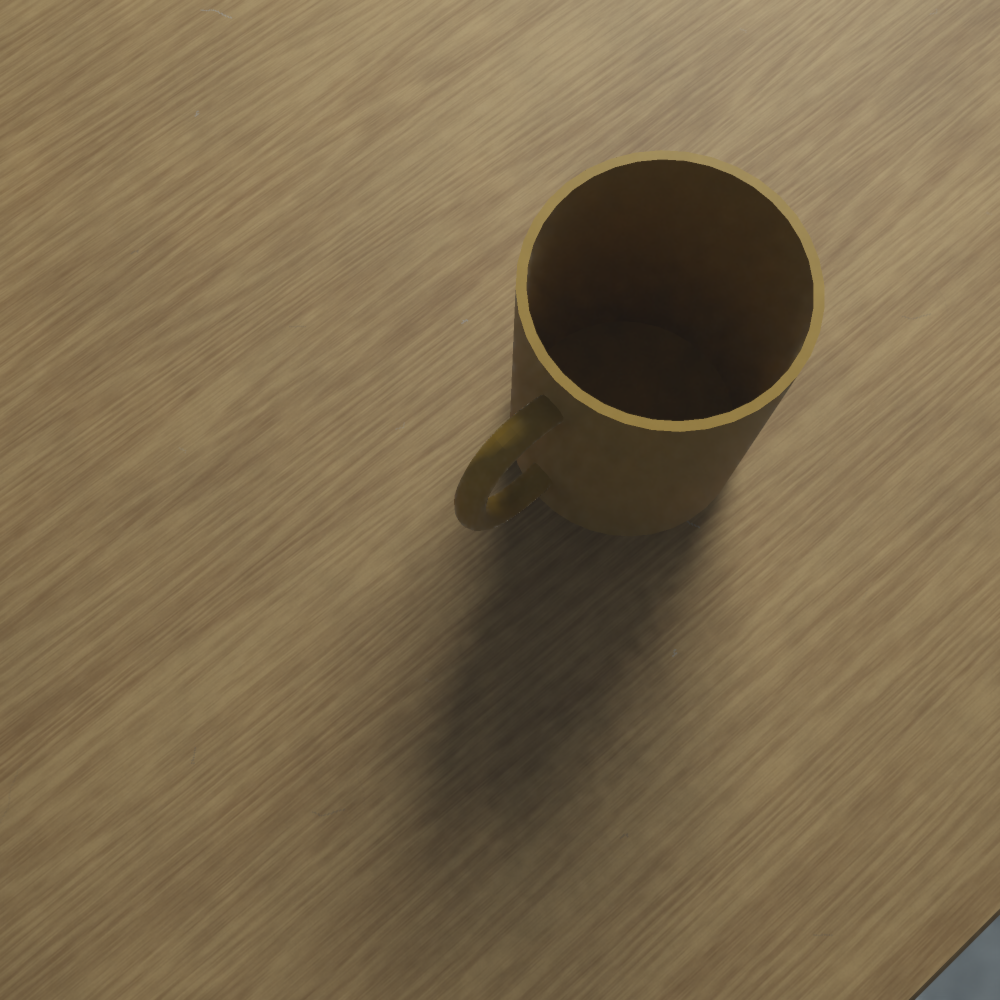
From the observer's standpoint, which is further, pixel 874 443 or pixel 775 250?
pixel 874 443

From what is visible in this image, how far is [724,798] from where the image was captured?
393mm

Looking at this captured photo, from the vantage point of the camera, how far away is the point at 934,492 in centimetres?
42.4

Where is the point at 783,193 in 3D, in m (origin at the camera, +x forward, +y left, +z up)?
(0.458, -0.112, 0.121)

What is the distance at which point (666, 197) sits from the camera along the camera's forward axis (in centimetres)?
35.2

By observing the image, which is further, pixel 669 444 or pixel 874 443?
pixel 874 443

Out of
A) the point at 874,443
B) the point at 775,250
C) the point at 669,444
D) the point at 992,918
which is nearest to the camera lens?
the point at 669,444

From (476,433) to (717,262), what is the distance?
0.358 ft

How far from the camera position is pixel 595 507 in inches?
15.39

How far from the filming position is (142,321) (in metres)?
0.441

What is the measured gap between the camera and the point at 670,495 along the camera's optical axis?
37.0 cm

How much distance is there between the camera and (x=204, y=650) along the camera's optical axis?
0.406m

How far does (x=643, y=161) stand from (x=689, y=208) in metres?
0.029

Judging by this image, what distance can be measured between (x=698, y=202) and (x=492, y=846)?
0.219 meters

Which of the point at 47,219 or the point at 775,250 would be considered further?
the point at 47,219

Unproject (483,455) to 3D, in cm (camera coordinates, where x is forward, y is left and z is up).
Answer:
(32.8, 0.5, 1.3)

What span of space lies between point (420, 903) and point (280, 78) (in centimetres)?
32.4

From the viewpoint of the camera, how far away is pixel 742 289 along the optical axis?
0.376 m

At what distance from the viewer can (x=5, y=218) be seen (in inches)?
17.81

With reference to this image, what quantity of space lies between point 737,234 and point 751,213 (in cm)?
1.4

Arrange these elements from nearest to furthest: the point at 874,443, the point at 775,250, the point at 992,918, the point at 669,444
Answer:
the point at 669,444, the point at 775,250, the point at 992,918, the point at 874,443

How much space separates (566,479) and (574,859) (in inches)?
5.02

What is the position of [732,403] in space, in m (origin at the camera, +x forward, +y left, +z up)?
(0.428, -0.086, 0.036)
